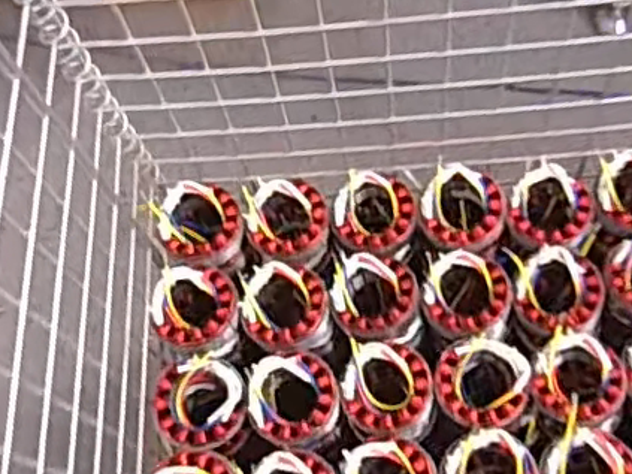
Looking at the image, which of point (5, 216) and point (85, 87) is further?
point (85, 87)

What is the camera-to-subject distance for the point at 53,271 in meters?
0.66

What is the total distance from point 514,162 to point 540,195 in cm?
6.4

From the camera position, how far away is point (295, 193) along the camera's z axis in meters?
0.91

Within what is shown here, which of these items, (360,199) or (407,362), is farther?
(360,199)

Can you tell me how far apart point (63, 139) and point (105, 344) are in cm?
17.8

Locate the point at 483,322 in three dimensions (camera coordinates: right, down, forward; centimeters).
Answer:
(16.3, 8.3, 84.8)

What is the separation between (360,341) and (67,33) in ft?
1.25

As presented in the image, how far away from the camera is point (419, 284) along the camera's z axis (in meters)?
0.86

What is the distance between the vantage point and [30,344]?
0.62 meters

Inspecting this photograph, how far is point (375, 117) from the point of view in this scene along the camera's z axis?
815mm

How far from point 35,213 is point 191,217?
0.31 meters

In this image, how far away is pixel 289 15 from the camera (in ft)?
2.24

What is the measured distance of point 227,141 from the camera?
0.86m

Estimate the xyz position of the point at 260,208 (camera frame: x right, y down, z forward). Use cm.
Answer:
(-5.7, -2.9, 91.4)

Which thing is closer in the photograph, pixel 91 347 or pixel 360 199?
pixel 91 347

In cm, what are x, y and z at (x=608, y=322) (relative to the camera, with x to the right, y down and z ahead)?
(30.1, 8.8, 88.9)

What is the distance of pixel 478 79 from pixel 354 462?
36.2cm

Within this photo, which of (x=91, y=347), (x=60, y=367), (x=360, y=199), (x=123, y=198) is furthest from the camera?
(x=360, y=199)

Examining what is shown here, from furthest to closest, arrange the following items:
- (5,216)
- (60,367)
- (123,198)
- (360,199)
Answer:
(360,199) → (123,198) → (60,367) → (5,216)

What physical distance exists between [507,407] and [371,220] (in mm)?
250

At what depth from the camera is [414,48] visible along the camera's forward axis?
2.359 feet

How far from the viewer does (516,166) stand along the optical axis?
0.89m
